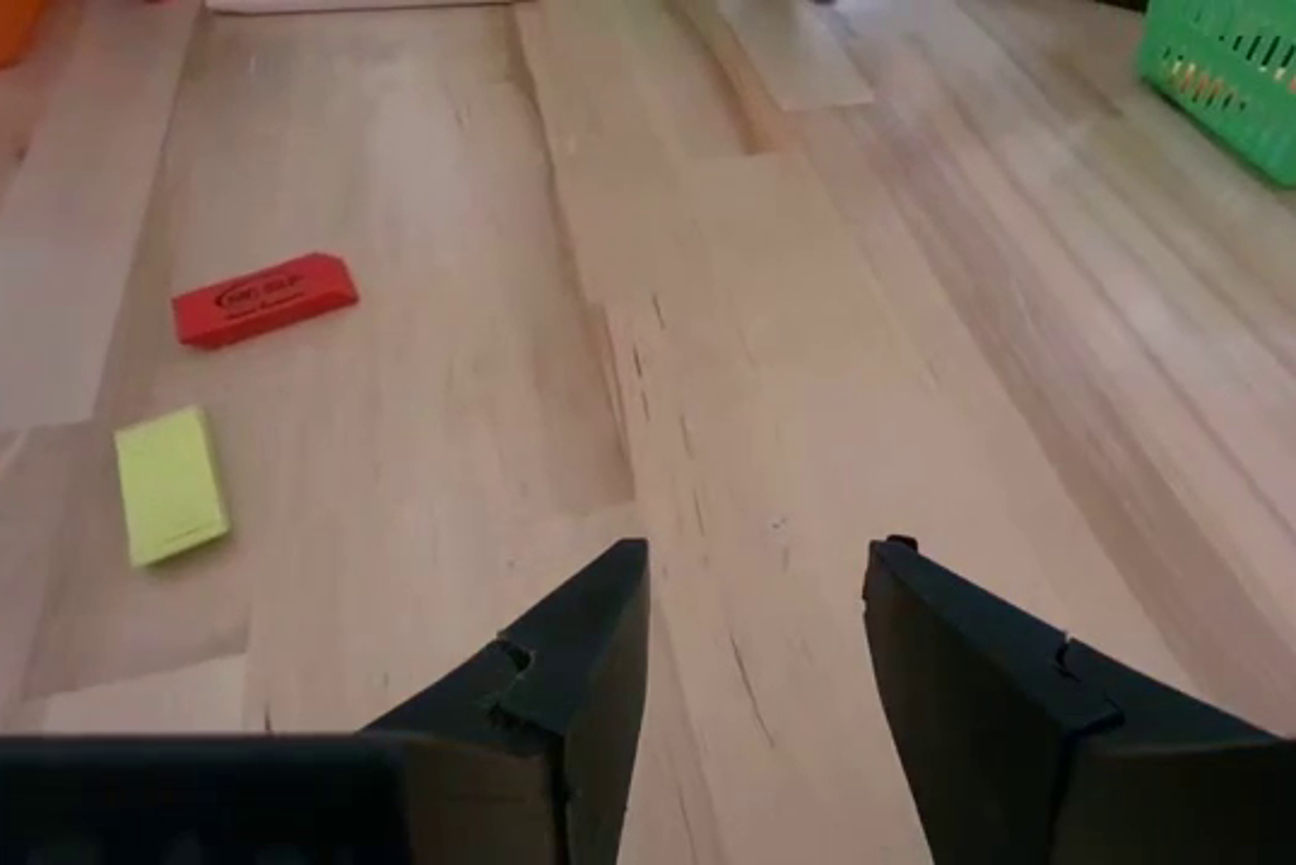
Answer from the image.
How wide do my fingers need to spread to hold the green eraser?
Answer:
Roughly 2.2 centimetres.
